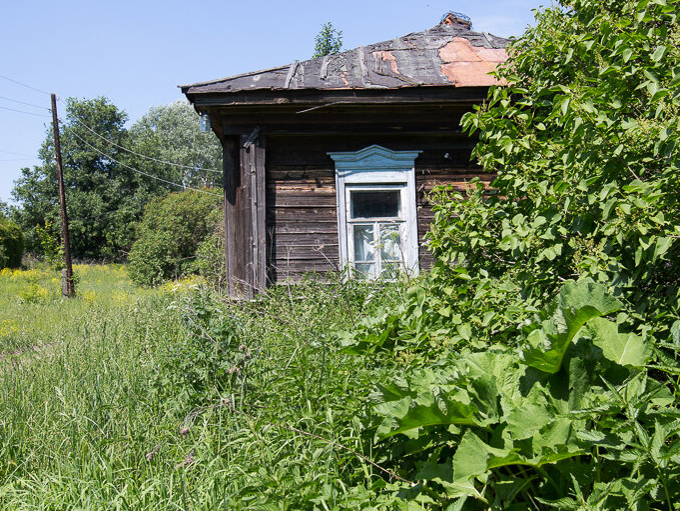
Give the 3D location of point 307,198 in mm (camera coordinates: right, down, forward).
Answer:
(-466, -823, 8203)

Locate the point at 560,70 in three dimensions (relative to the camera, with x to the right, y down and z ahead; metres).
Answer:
(1.28, -1.07, 3.21)

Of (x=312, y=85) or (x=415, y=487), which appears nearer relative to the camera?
(x=415, y=487)

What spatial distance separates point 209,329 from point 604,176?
2.98 m

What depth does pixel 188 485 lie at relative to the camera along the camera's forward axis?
110 inches

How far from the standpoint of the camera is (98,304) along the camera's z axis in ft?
35.1

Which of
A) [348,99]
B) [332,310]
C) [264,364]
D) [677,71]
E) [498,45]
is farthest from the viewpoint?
[498,45]

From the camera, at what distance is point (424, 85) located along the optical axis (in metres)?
7.42

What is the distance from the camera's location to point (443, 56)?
859 cm

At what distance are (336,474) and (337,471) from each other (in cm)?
3

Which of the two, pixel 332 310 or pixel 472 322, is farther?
pixel 332 310

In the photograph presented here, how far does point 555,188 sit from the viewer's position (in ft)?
8.89

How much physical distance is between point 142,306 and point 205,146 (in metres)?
48.0

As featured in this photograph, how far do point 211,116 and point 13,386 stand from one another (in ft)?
15.7

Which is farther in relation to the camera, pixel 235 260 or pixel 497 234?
pixel 235 260

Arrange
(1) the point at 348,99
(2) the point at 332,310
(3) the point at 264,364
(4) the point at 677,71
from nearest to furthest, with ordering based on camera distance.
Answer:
(4) the point at 677,71, (3) the point at 264,364, (2) the point at 332,310, (1) the point at 348,99

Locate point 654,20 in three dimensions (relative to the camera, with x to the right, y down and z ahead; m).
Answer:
(1.63, -1.21, 2.85)

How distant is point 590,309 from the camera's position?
1.99m

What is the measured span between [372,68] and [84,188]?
41.7m

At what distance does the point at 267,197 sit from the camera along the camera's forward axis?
815 centimetres

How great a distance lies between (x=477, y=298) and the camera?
121 inches

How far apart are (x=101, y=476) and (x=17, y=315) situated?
10.0 meters

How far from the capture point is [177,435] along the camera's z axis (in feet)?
11.3
